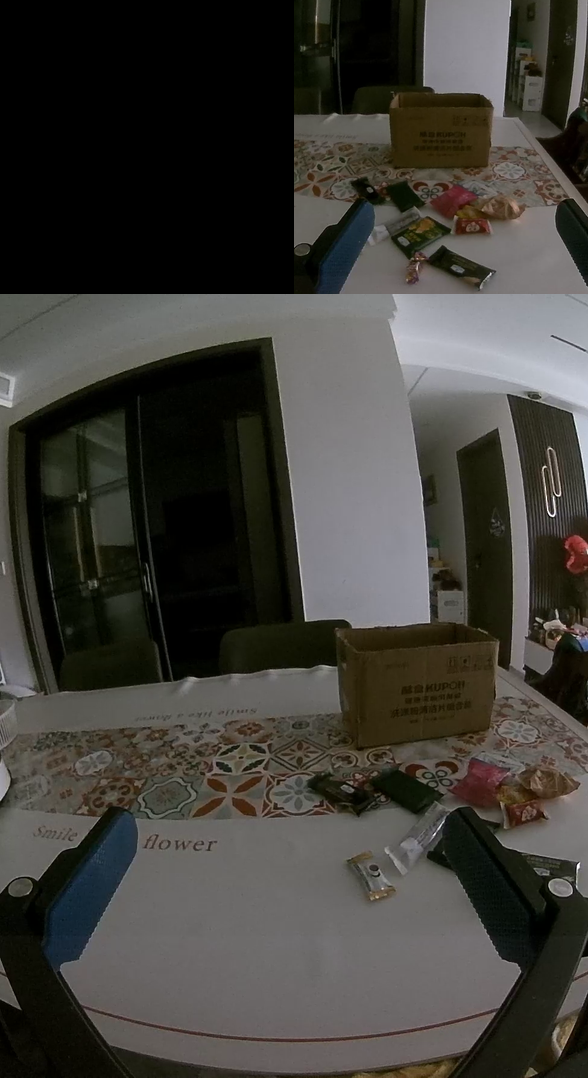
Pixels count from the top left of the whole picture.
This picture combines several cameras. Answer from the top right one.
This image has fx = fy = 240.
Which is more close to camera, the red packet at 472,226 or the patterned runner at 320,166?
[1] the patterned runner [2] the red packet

2

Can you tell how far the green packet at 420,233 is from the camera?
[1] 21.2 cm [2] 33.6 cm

2

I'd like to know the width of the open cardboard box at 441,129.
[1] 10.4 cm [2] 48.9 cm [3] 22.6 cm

3

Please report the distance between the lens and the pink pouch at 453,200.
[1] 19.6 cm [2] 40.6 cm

2

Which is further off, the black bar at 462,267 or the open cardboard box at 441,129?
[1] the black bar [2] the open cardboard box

2

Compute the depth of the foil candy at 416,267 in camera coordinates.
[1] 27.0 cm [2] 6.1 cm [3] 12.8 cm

1

